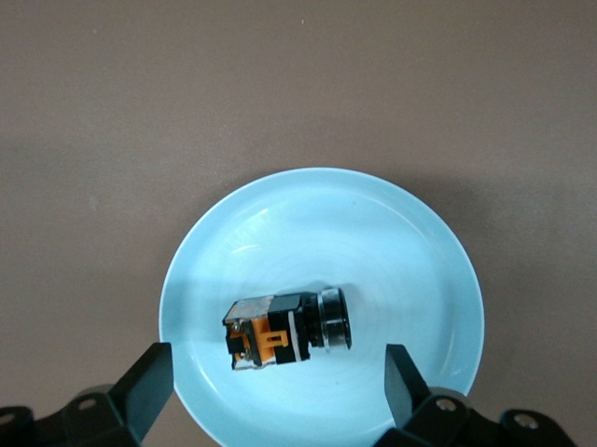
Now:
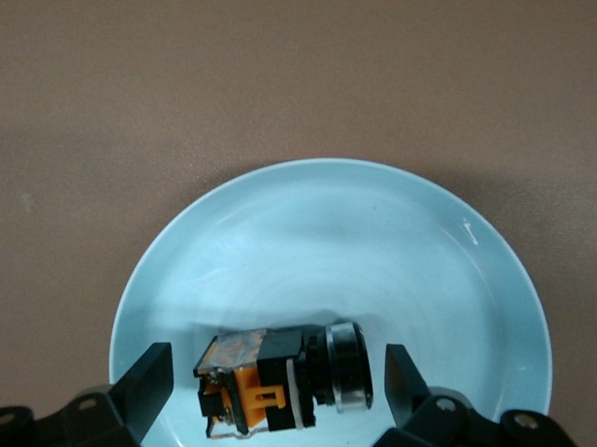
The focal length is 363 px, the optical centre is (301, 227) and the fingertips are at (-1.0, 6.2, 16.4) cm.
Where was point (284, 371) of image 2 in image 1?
[287, 319]
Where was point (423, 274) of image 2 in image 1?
[391, 253]
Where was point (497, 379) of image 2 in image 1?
[448, 332]
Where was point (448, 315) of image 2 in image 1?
[410, 284]
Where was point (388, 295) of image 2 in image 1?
[366, 270]
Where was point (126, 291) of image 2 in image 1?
[169, 269]
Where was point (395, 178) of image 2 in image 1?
[369, 182]
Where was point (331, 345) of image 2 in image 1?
[321, 304]
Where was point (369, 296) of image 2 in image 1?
[351, 270]
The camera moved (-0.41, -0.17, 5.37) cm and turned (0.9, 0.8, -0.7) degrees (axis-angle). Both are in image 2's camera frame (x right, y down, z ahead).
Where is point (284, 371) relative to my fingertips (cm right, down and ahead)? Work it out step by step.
Match in image 1: (287, 319)
Lens distortion: small
Corrected for the turn = (287, 319) rotated by (-0.9, -0.8, 0.7) degrees = (281, 325)
Parallax in y = 325 - 371 = -46 px
Pixels from centre = 325 - 227 = 98 px
Depth = (focal length × move down - pixels from centre × move ahead) / parallax = (363 × (-0.17) - 98 × 5.37) / (-46) = (-61.71 - 526.26) / (-46) = -587.97 / (-46) = 12.8 cm
Right of the camera = (x - centre x) × depth / focal length = (284 - 301) × 12.8 / 363 = -0.6 cm
Down from the camera = (y - centre y) × depth / focal length = (371 - 227) × 12.8 / 363 = 5.1 cm
Offset = (right, down, depth) - fingertips = (-0.6, 5.1, 12.8) - (-1.0, 6.2, 16.4) = (0.4, -1.1, -3.6) cm
Would closing now pinch that exact spot? maybe
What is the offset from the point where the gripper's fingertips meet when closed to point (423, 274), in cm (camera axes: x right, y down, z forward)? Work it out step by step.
Match in image 1: (391, 253)
Lens distortion: small
Corrected for the turn = (391, 253) rotated by (-0.9, -0.8, 0.7) degrees = (385, 260)
Parallax in x = 385 - 423 = -38 px
Pixels from centre = 385 - 301 = 84 px
Depth = (focal length × move right - pixels from centre × move ahead) / parallax = (363 × (-0.41) - 84 × 5.37) / (-38) = (-148.83 - 451.08) / (-38) = -599.91 / (-38) = 15.8 cm
Right of the camera = (x - centre x) × depth / focal length = (423 - 301) × 15.8 / 363 = 5.3 cm
Down from the camera = (y - centre y) × depth / focal length = (274 - 227) × 15.8 / 363 = 2.0 cm
Offset = (right, down, depth) - fingertips = (5.3, 2.0, 15.8) - (-1.0, 6.2, 16.4) = (6.3, -4.2, -0.6) cm
Would closing now pinch that exact spot? no
